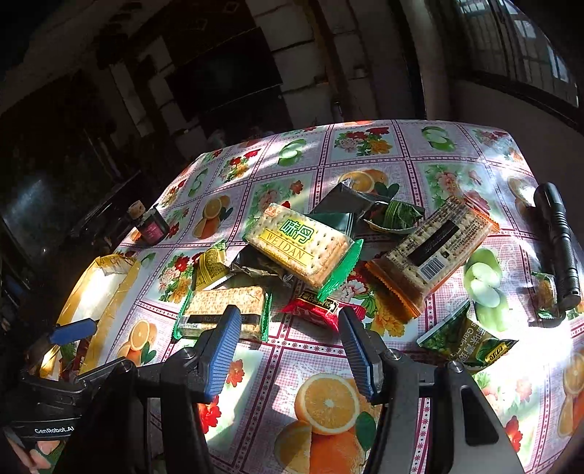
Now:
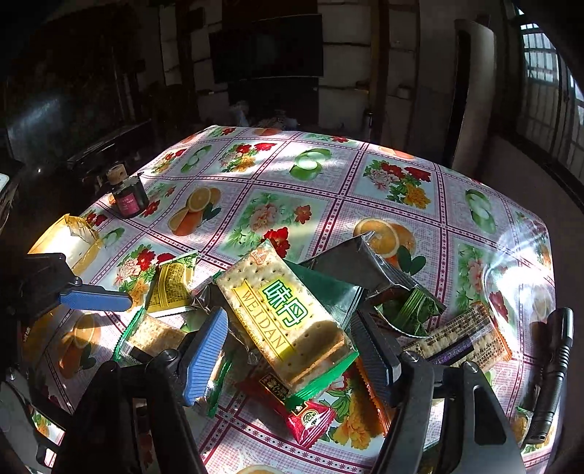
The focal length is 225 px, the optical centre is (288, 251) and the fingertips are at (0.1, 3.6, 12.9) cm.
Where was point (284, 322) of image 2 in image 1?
[300, 241]
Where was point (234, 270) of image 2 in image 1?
[256, 226]
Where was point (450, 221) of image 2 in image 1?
[412, 153]
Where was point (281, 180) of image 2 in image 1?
[273, 171]
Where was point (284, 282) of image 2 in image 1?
[293, 219]
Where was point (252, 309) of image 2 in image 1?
[275, 243]
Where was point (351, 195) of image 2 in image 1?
[329, 163]
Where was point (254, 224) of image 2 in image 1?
[262, 208]
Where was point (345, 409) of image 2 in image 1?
[373, 306]
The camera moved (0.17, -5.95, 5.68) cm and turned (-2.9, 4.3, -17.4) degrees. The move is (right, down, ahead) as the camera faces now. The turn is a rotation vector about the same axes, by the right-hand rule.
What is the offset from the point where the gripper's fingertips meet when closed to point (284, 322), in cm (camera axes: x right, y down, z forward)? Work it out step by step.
In image 1: (300, 241)
Lens distortion: small
With the camera's turn undone = (300, 241) rotated by (2.9, -4.3, 17.4) degrees = (288, 231)
Shift in y = 231 - 322 = -91 px
Pixels from centre = 231 - 251 = -20 px
Depth = (focal length * move down - pixels from centre * move ahead) / shift = (225 * (-5.95) - (-20) * 5.68) / (-91) = (-1338.75 - (-113.6)) / (-91) = -1225.15 / (-91) = 13.5 cm
Right of the camera = (x - centre x) * depth / focal length = (284 - 288) * 13.5 / 225 = -0.2 cm
Down from the camera = (y - centre y) * depth / focal length = (322 - 251) * 13.5 / 225 = 4.3 cm
Offset = (right, down, depth) - fingertips = (-0.2, 4.3, 13.5) - (0.1, 3.6, 12.9) = (-0.3, 0.7, 0.6) cm
Between the fingers? yes
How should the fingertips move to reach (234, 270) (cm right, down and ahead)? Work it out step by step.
In image 1: (256, 226)
Lens distortion: small
With the camera's turn undone = (256, 226) rotated by (2.9, -4.3, 17.4) degrees = (249, 203)
Shift in y = 203 - 270 = -67 px
Pixels from centre = 203 - 251 = -48 px
Depth = (focal length * move down - pixels from centre * move ahead) / shift = (225 * (-5.95) - (-48) * 5.68) / (-67) = (-1338.75 - (-272.64)) / (-67) = -1066.11 / (-67) = 15.9 cm
Right of the camera ≈ -4.0 cm
Down from the camera ≈ 1.4 cm
Offset = (right, down, depth) - fingertips = (-4.0, 1.4, 15.9) - (0.1, 3.6, 12.9) = (-4.1, -2.2, 3.0) cm
Between the fingers? no
